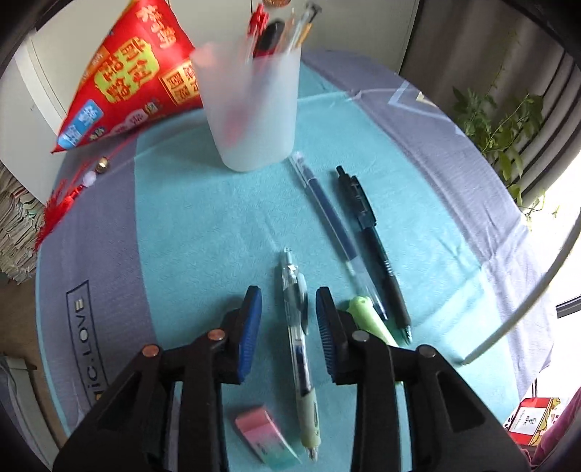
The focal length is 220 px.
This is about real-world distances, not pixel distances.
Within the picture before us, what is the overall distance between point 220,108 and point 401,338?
7.23 inches

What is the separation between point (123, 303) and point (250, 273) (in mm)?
101

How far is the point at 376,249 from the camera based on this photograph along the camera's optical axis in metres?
0.142

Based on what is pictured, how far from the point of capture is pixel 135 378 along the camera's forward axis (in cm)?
5.0

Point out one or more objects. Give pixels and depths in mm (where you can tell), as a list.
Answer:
- pink eraser (267,438)
- pale green grip (308,416): 96 mm
- green highlighter (367,320): 118 mm
- frosted plastic pen cup (251,109): 120 mm
- black pen (374,247): 142 mm
- blue pen (332,220): 152 mm

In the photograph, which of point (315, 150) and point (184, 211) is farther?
point (315, 150)

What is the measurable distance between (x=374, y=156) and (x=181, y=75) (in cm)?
20.7

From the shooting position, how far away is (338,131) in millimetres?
195

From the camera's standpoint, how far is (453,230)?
15.4 centimetres

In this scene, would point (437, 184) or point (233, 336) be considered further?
point (437, 184)

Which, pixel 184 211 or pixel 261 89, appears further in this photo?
pixel 184 211

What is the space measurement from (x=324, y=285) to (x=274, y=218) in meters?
0.058

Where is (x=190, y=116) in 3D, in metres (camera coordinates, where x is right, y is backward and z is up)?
(-0.114, -0.206, 0.136)

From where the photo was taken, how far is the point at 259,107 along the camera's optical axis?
4.77 inches

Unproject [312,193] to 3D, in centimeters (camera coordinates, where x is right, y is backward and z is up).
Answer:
(1.5, -16.4, 3.3)

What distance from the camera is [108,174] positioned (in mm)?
172

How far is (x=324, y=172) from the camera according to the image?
0.173 metres

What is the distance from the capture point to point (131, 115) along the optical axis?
15.9cm
